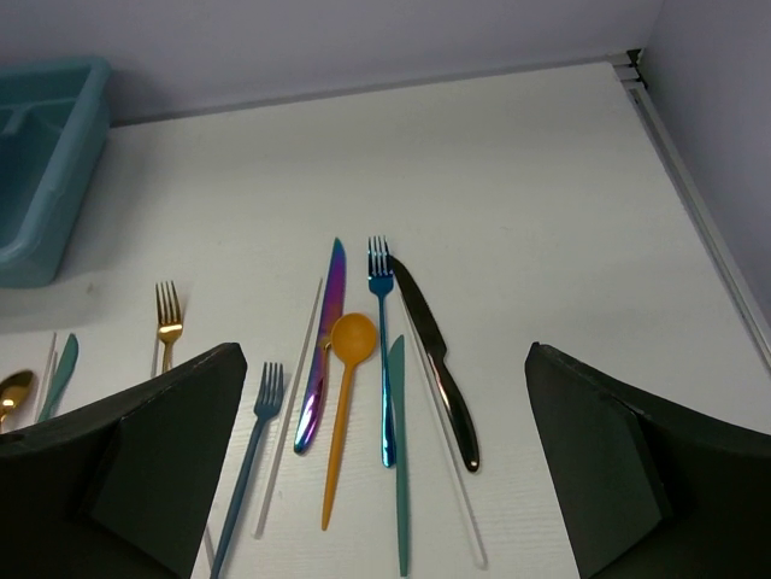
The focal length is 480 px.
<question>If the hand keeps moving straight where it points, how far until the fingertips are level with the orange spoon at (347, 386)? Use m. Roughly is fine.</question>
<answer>0.12</answer>
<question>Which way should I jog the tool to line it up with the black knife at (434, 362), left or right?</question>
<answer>right</answer>
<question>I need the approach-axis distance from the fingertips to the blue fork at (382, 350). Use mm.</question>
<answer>152</answer>
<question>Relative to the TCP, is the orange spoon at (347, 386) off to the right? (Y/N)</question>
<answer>N.</answer>
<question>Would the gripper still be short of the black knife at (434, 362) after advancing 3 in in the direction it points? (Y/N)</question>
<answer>Y.</answer>
